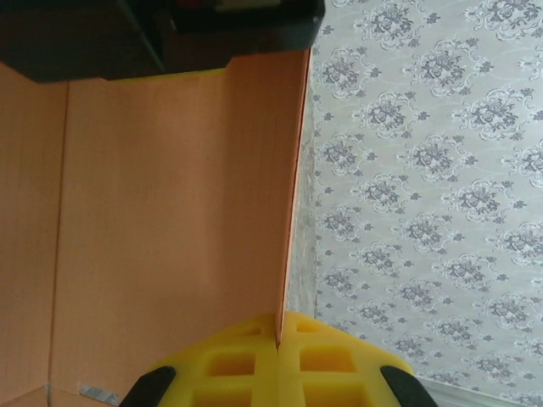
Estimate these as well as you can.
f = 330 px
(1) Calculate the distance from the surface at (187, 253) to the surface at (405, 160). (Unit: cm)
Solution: 41.8 cm.
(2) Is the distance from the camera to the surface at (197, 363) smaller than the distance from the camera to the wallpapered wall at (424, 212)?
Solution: Yes.
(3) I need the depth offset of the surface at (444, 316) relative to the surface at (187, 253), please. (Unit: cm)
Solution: 41.4 cm.
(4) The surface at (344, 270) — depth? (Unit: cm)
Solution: 58.0 cm.
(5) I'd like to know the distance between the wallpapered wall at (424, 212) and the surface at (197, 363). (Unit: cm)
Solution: 49.0 cm.
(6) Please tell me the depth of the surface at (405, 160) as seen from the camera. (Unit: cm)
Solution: 47.3 cm.
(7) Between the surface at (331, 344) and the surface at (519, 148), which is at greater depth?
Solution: The surface at (519, 148).
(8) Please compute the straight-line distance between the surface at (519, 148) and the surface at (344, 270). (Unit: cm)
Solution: 31.1 cm.
